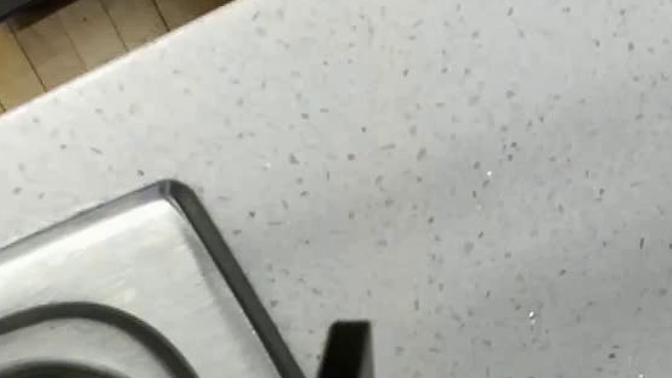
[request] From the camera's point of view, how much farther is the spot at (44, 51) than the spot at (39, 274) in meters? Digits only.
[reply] 0.817
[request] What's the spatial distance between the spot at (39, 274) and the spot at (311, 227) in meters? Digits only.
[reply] 0.091
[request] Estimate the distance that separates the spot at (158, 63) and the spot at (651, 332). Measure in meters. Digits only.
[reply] 0.193
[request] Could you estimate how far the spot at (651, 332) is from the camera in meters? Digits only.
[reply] 0.308
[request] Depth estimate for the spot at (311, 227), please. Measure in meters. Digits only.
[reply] 0.308
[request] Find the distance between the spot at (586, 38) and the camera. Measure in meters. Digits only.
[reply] 0.293
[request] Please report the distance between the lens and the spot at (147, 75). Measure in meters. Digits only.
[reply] 0.301
